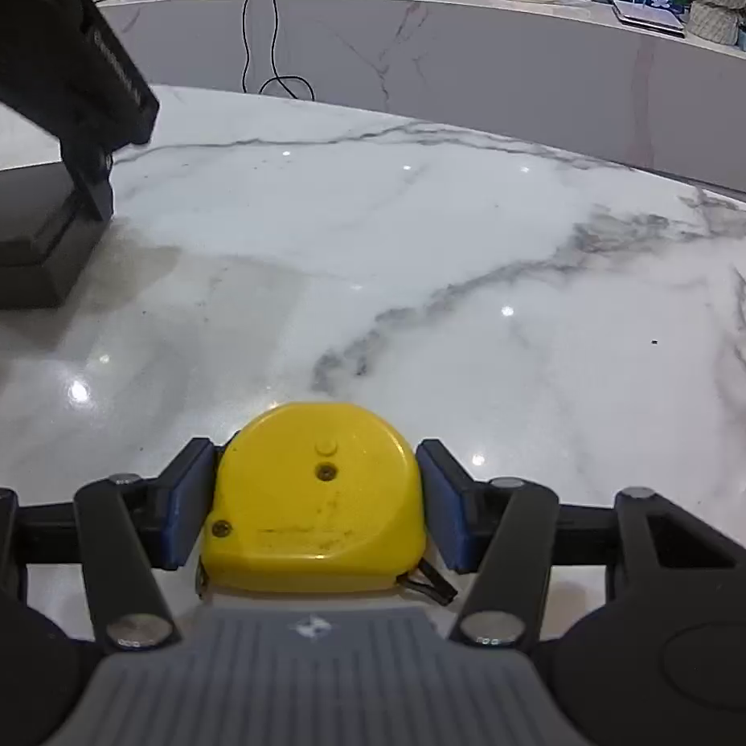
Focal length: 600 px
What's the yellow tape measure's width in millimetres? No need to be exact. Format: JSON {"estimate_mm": 42}
